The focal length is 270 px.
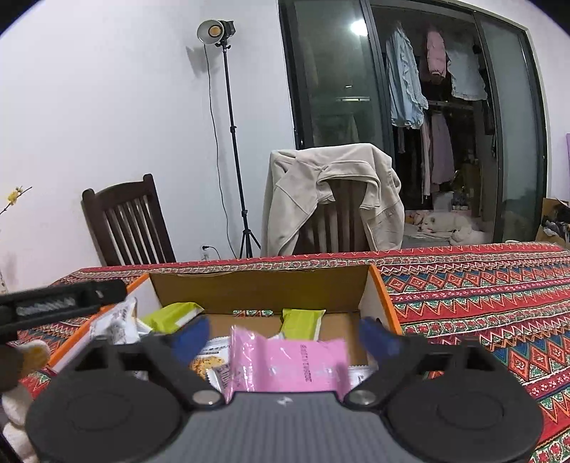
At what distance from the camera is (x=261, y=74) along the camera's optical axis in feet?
4.754

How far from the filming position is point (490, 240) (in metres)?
2.005

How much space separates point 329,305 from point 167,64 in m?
1.497

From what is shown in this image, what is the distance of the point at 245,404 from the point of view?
53mm

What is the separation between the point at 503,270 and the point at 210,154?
1627 millimetres

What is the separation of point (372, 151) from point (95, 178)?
40.41 inches

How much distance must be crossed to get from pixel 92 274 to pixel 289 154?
2.678 ft

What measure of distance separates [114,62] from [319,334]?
1212 mm

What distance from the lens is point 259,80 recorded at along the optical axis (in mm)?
1461

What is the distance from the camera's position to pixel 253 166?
1646 millimetres

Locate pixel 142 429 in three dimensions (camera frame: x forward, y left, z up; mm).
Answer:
(39, 29, -35)

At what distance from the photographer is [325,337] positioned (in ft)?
0.991

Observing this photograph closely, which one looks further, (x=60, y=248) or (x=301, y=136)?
(x=301, y=136)

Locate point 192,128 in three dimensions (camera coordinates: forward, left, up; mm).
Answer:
(1332, 539, 746)

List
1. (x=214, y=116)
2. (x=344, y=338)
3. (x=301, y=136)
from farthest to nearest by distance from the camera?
(x=301, y=136), (x=214, y=116), (x=344, y=338)

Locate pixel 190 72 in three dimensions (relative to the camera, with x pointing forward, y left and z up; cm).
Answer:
(128.3, 59.6, 115.5)

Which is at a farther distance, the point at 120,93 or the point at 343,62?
the point at 343,62

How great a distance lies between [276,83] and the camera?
149.6 cm

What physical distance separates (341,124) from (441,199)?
2116 millimetres

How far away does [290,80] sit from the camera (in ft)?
4.998

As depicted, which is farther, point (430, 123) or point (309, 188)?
point (430, 123)

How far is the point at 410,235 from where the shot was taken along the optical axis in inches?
105.83

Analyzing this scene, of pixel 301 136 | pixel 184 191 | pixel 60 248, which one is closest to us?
pixel 60 248
